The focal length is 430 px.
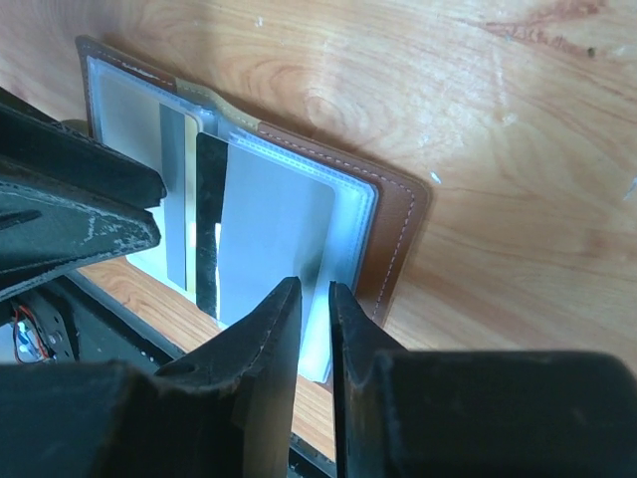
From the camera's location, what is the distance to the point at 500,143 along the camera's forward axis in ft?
0.340

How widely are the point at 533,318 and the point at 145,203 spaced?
0.143m

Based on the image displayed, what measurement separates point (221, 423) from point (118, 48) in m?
0.169

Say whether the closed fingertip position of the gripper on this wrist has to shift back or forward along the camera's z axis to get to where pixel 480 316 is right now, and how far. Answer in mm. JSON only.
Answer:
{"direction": "back", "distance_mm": 22}

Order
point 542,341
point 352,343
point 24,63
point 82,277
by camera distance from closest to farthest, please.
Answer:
1. point 352,343
2. point 542,341
3. point 24,63
4. point 82,277

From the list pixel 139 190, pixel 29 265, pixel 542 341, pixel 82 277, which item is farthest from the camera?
pixel 82 277

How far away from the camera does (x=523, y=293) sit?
0.116 metres

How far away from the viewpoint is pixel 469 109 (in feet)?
0.343

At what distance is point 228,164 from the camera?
150 mm

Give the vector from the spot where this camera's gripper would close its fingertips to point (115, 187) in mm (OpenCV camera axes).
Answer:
(-75, -36, 13)

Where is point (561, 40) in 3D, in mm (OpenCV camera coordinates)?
(52, -42, 88)

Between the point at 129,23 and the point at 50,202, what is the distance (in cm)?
7.8

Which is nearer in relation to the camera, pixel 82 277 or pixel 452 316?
pixel 452 316

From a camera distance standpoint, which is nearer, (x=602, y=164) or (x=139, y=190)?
(x=602, y=164)

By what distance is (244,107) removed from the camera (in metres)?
0.147

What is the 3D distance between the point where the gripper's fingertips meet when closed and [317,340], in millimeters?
27

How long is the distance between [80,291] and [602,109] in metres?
0.349

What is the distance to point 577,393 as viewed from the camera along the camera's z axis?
0.031 m

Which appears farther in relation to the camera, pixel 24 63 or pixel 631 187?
pixel 24 63

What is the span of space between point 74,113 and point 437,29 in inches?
7.31

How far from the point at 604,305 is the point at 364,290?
0.226 feet

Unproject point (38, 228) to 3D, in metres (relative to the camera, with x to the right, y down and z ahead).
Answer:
(-0.088, -0.003, 0.136)

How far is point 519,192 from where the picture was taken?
0.106 m

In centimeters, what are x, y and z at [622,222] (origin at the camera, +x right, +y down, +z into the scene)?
(7.0, -0.4, 9.5)

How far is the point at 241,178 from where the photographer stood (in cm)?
14.9

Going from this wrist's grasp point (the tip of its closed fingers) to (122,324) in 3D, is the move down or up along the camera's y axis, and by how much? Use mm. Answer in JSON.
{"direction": "down", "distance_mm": 44}

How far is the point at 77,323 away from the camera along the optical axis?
1.109ft
